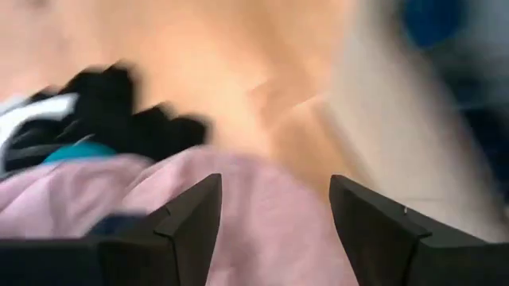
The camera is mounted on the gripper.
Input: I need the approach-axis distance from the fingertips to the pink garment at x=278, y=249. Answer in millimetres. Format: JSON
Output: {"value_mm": 112}
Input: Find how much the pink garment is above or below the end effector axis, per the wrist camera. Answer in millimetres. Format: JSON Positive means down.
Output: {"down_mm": 137}
